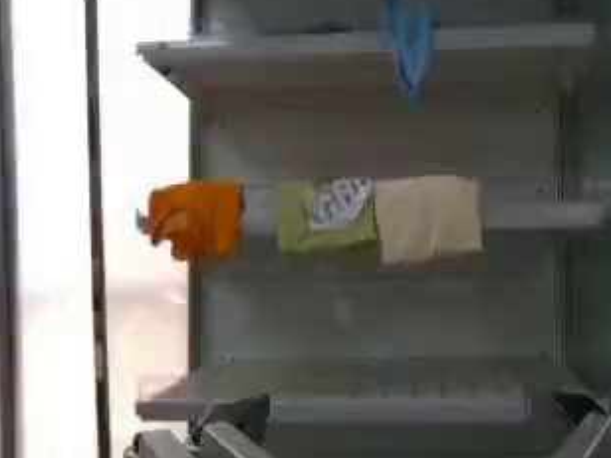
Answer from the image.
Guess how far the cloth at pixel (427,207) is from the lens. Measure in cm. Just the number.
122.9
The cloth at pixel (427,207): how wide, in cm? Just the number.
18.8
